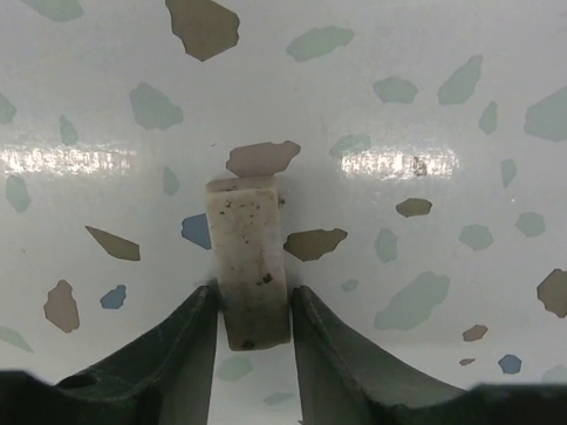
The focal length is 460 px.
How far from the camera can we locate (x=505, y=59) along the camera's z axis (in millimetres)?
125

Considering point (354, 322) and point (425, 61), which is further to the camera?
point (354, 322)

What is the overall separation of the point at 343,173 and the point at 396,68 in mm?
31

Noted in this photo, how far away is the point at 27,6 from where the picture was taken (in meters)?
0.115

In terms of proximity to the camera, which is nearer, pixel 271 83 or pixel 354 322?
pixel 271 83

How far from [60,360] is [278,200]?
0.102 m

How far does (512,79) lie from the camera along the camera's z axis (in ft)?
0.416

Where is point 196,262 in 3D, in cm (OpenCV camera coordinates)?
(-2.8, 1.6, 14.5)

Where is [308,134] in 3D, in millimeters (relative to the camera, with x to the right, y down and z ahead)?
(7, -22, 130)

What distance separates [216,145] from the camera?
5.15 inches

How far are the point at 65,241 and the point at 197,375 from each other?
6.9cm

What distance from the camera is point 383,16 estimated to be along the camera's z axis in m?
0.120

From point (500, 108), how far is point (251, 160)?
0.228 ft

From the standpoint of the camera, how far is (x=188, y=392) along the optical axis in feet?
0.292

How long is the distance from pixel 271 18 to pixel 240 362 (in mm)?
111

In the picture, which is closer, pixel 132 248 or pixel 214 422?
pixel 132 248

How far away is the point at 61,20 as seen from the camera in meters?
0.117

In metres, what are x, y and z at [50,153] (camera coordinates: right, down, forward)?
(-0.067, -0.017, 0.130)

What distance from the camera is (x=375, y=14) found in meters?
0.119

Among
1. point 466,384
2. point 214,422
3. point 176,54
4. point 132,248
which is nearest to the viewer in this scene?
point 466,384

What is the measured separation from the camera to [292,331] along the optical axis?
0.151 meters

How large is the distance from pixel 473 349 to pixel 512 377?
0.021 metres

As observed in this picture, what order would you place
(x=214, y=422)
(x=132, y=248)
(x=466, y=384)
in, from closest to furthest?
(x=466, y=384)
(x=132, y=248)
(x=214, y=422)
